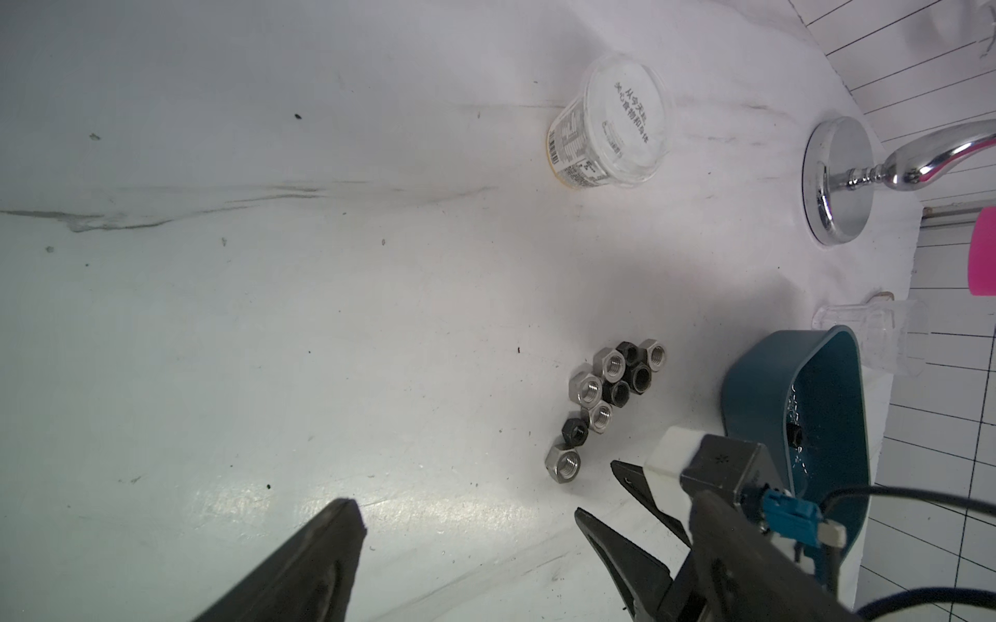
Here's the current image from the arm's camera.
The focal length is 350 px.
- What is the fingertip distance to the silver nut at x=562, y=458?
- 18.2 centimeters
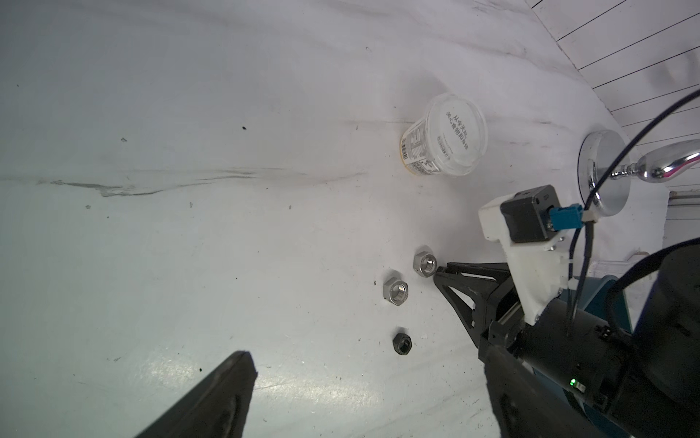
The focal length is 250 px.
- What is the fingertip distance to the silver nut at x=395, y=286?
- 17.0 centimeters
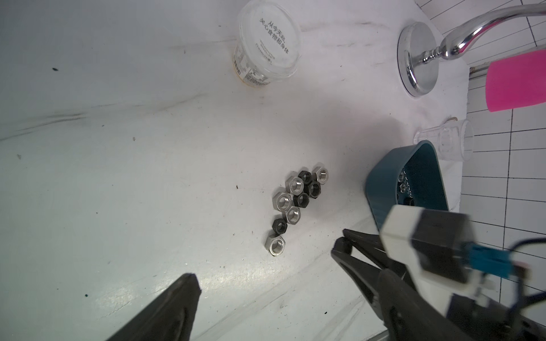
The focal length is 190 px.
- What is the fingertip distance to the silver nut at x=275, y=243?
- 17.3 centimeters
